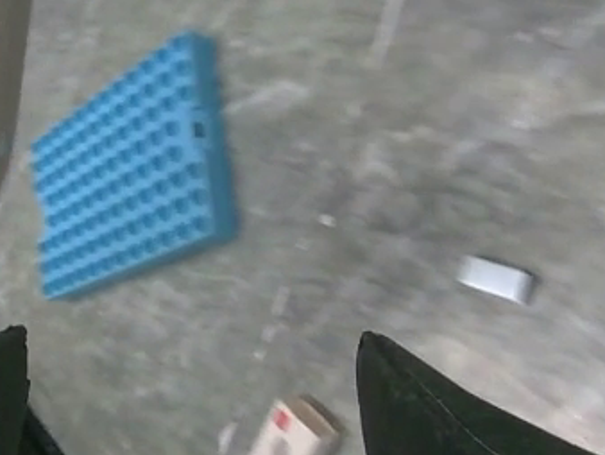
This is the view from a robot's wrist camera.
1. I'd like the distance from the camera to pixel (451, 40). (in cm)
around 32.3 cm
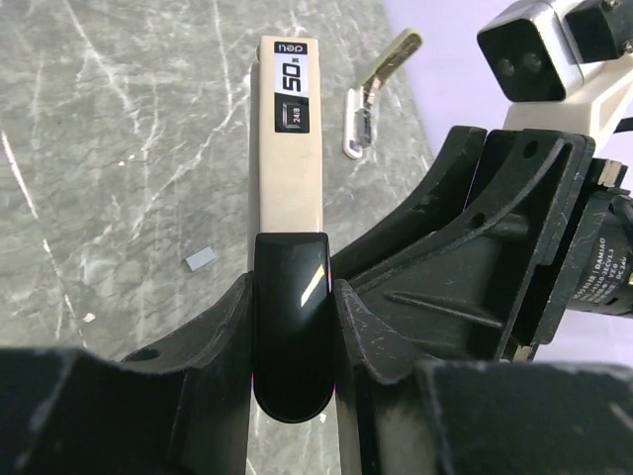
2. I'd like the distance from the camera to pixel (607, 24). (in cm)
around 14.4 cm
